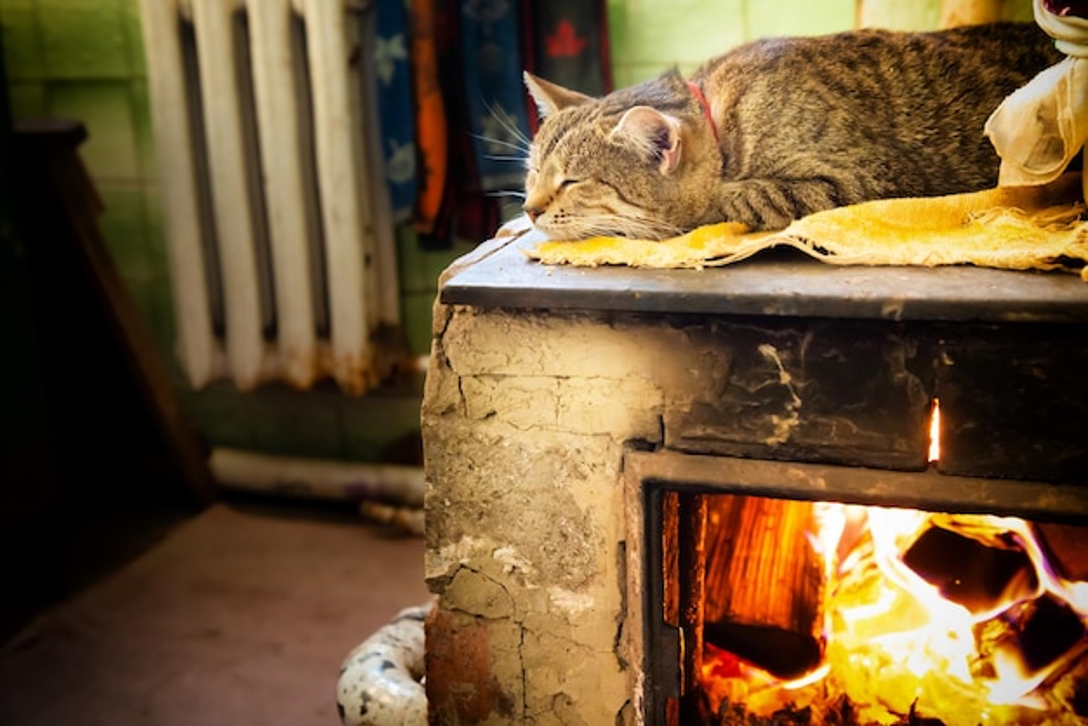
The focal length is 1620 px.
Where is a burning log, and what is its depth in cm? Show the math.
Location: (763, 582)
Edges: (748, 497), (781, 676)
Apparent size = √((781 - 748)² + (676 - 497)²) = 182 px
Real size ≈ 12.6 cm
Depth = focal length × real size / apparent size = 1620 × 12.6 / 182 = 112.2 cm
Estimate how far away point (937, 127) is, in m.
1.065
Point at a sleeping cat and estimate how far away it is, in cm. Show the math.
Location: (779, 132)
Edges: (529, 179), (1061, 54)
Apparent size = √((1061 - 529)² + (179 - 54)²) = 546 px
Real size ≈ 35.9 cm
Depth = focal length × real size / apparent size = 1620 × 35.9 / 546 = 106.5 cm
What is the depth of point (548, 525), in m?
1.027
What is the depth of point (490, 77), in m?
1.433
